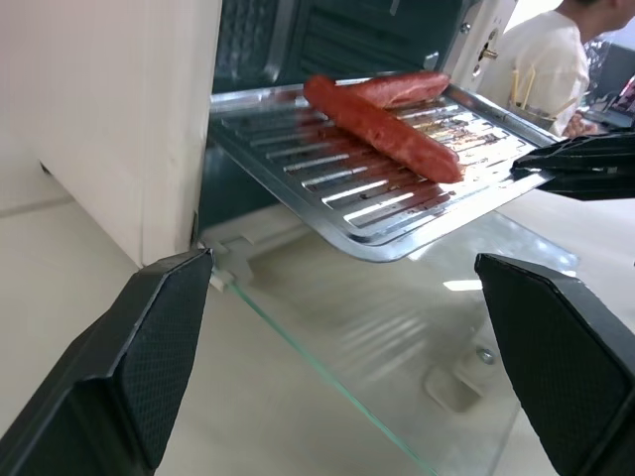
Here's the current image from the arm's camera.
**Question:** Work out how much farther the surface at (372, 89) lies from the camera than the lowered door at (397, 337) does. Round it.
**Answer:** approximately 4 centimetres

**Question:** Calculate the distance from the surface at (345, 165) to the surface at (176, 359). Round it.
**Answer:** approximately 16 centimetres

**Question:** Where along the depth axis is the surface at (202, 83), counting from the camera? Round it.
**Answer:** approximately 14 centimetres

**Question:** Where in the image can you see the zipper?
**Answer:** I'd need a view that shows the zipper, and this one doesn't.

